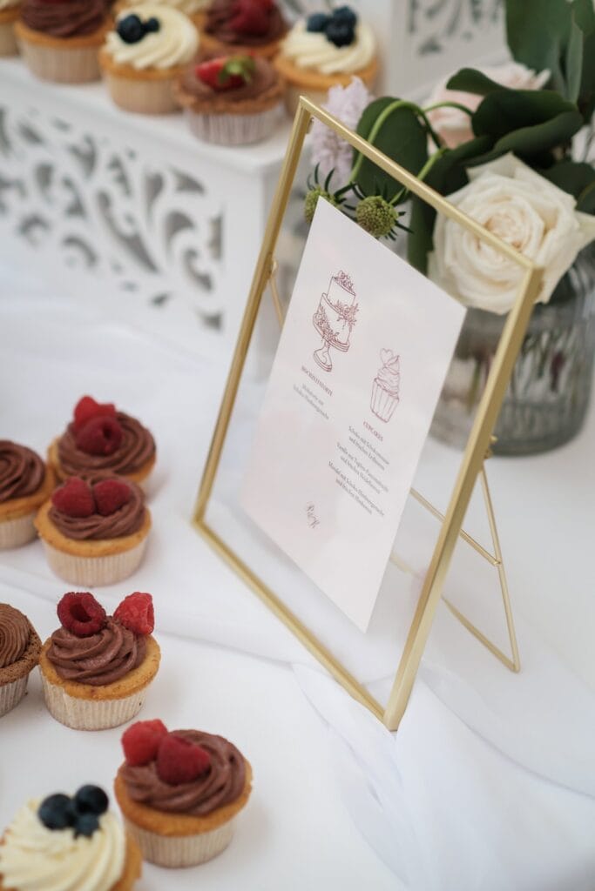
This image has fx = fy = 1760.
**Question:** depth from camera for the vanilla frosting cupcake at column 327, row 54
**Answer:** around 116.8 cm

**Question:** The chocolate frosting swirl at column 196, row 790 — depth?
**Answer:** around 82.6 cm

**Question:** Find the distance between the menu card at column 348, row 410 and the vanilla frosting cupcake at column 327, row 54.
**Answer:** around 35.4 cm

